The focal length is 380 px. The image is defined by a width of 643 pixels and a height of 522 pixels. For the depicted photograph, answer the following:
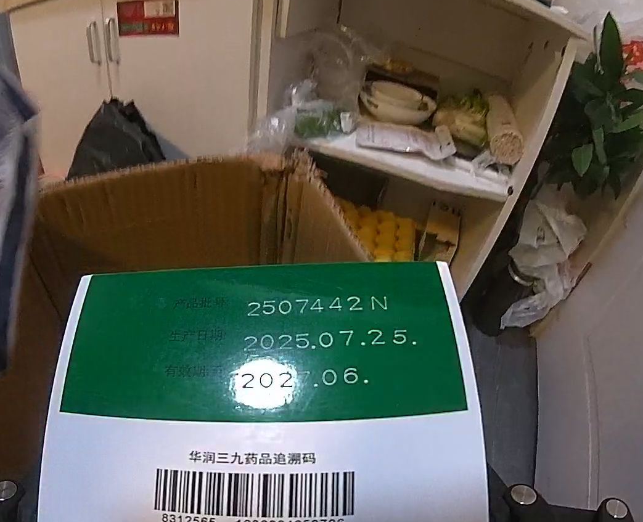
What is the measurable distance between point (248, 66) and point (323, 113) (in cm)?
15.7

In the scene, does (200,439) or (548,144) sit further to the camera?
(548,144)

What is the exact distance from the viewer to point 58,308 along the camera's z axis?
26.2 centimetres

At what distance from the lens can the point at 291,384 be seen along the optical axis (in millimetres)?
68

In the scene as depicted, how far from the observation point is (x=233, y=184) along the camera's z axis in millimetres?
256

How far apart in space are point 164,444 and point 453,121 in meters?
0.788

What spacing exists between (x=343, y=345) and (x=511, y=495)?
5.2cm

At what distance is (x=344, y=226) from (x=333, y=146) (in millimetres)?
492

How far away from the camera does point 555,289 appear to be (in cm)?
83.1

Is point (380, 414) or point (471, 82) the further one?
point (471, 82)

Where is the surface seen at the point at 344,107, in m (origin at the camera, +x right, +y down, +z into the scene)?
(0.050, -0.292, 0.686)

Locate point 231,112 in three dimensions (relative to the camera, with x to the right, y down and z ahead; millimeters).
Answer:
(-154, -273, 642)

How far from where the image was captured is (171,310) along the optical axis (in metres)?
0.075

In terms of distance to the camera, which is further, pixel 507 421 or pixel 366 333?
pixel 507 421

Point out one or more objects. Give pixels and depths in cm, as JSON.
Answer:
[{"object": "green-and-white medicine carton", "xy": [266, 416], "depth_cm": 6.4}, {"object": "open brown cardboard box", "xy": [167, 225], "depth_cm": 25.7}]

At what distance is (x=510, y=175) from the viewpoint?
65.8cm

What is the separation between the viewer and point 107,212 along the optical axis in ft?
0.754

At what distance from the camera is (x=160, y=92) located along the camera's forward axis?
2.116ft
